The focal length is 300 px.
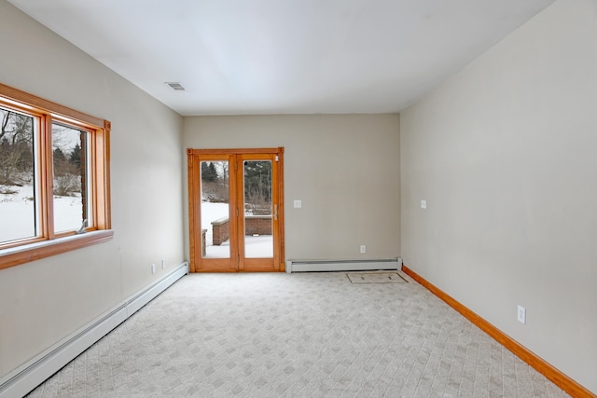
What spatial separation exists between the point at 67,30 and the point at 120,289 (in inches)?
97.8

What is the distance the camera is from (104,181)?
3.06m

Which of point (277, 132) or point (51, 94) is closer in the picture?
point (51, 94)

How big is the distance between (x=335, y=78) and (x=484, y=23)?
4.95ft

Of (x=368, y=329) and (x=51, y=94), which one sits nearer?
(x=51, y=94)

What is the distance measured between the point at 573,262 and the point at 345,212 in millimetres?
3241

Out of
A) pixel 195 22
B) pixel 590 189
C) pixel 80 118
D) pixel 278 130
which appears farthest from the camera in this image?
pixel 278 130

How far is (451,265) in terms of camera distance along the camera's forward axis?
3.56 meters

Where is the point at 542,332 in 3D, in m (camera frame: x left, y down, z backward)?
(-1.84, 1.00, -2.27)

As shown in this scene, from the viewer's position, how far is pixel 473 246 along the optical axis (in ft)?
10.3

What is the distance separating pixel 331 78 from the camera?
3443mm

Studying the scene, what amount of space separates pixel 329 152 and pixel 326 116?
595 millimetres

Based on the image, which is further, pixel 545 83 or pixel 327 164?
pixel 327 164

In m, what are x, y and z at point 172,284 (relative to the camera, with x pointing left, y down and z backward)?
(1.87, 1.27, -4.46)

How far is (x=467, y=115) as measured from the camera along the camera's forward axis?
318 cm

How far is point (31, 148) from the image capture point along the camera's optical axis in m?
2.31

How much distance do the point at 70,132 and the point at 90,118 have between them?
0.22 m

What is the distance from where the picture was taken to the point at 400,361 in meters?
2.42

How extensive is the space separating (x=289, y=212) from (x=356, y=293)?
5.74ft

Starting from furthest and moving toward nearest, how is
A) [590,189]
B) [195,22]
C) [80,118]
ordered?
[80,118] > [195,22] > [590,189]

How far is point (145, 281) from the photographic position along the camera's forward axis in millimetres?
3783

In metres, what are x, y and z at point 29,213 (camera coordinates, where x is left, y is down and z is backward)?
(2.05, 0.11, -2.29)

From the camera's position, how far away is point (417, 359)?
2.44 meters
